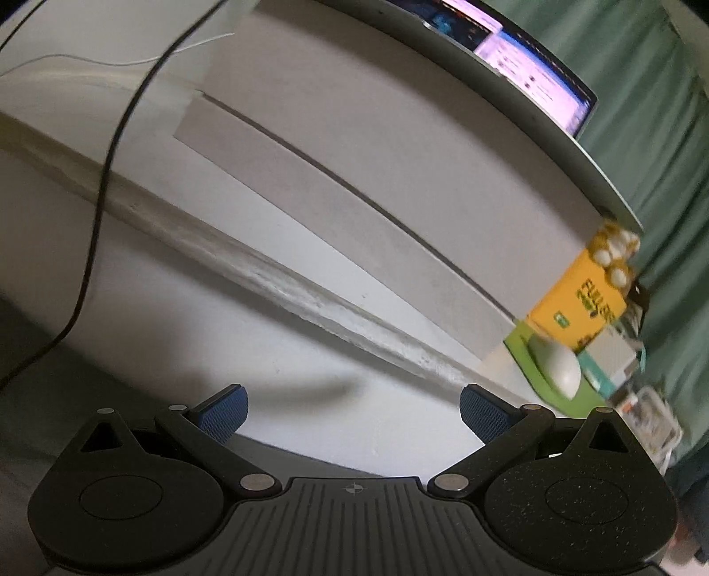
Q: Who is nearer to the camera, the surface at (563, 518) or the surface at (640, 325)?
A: surface at (563, 518)
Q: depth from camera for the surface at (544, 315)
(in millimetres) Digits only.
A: 786
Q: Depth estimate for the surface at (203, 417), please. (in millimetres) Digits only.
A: 96
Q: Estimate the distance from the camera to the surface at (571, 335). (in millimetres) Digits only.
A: 815
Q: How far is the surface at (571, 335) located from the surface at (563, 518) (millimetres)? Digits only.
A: 970
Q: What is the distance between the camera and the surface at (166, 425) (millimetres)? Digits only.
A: 79
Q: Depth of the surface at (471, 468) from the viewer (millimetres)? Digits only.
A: 66
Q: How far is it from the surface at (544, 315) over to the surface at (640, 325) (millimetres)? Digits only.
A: 609
